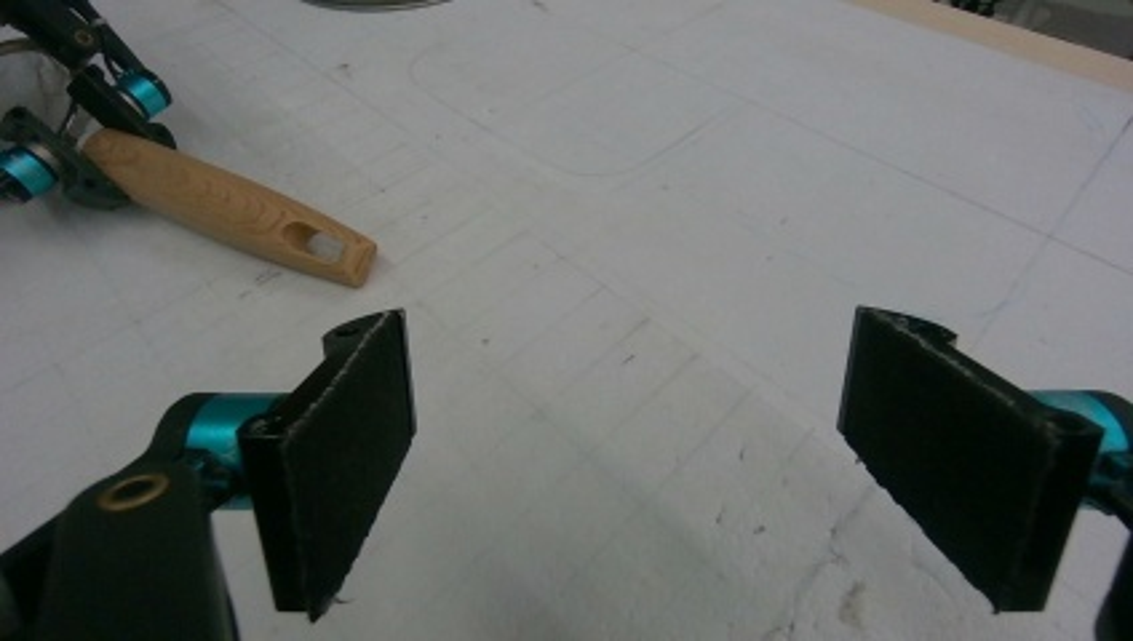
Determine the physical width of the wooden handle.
Probably around 2.2 centimetres.
